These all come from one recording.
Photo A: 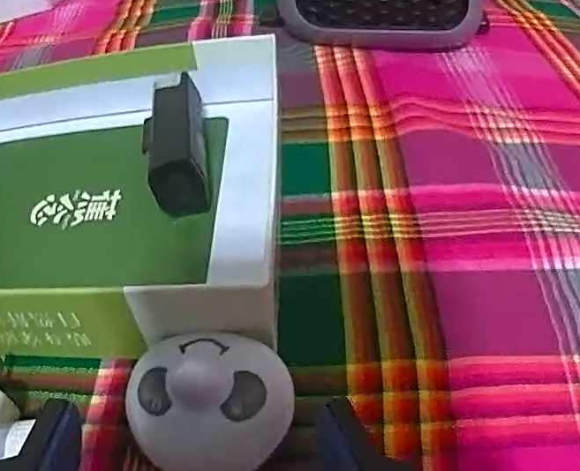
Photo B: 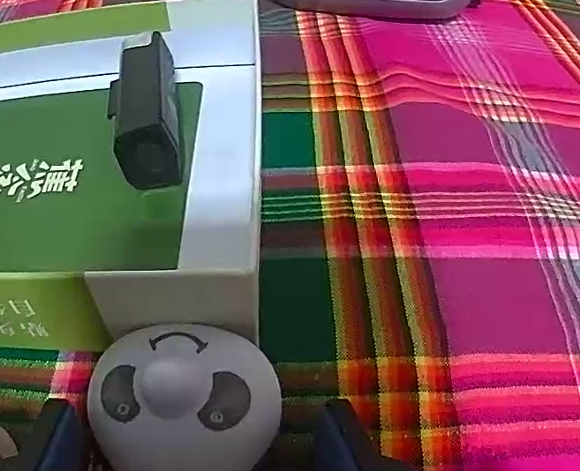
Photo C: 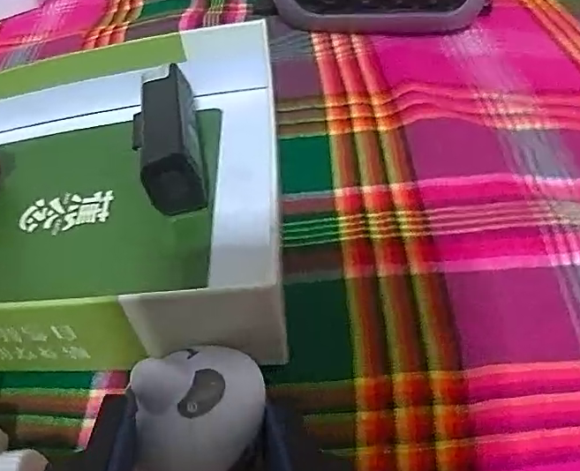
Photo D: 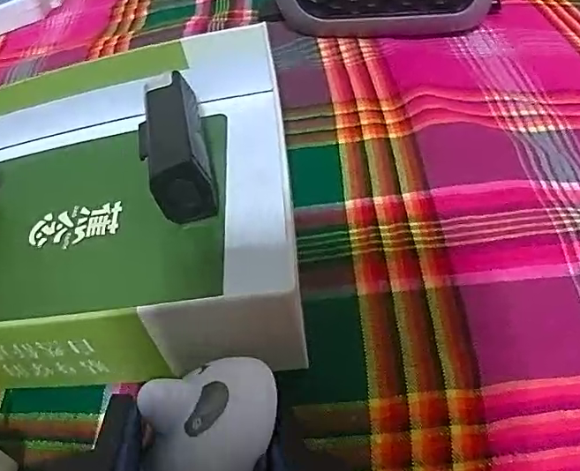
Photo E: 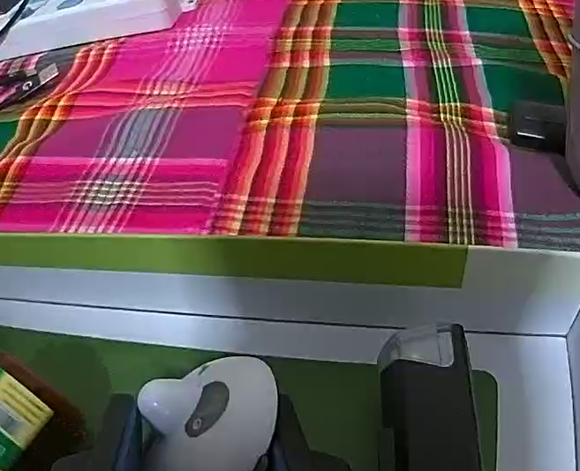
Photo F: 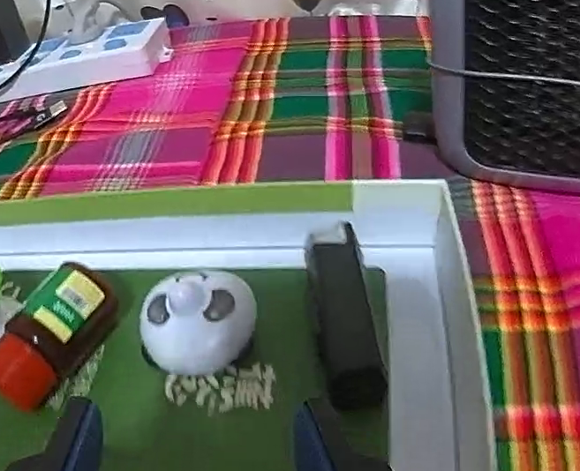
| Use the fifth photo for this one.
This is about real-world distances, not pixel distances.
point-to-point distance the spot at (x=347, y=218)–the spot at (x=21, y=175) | 14.8 centimeters. |
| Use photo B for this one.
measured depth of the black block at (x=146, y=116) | 16.6 centimeters. |
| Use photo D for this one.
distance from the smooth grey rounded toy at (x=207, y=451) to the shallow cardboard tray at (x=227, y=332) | 3.6 centimeters. |
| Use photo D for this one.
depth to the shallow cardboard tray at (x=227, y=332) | 13.0 centimeters. |
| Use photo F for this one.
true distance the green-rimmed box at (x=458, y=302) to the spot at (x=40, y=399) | 15.2 centimeters. |
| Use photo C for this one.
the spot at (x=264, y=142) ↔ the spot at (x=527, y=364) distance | 13.0 centimeters. |
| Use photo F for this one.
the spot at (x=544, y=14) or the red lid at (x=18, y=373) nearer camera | The red lid at (x=18, y=373). |
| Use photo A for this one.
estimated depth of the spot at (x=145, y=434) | 12.9 centimeters. |
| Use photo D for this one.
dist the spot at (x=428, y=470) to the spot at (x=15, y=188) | 20.5 centimeters. |
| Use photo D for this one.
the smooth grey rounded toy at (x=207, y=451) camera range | 9.9 centimeters. |
